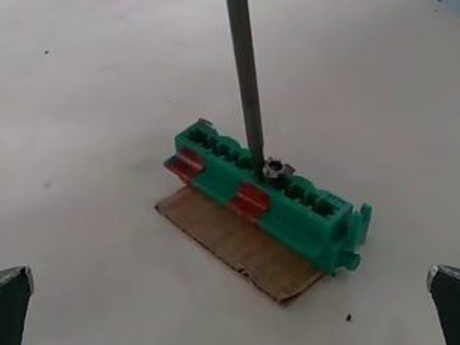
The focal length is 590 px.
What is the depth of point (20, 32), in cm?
21.0
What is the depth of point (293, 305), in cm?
12.3
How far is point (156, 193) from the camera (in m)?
0.149
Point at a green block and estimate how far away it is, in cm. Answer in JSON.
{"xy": [314, 221], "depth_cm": 12.0}
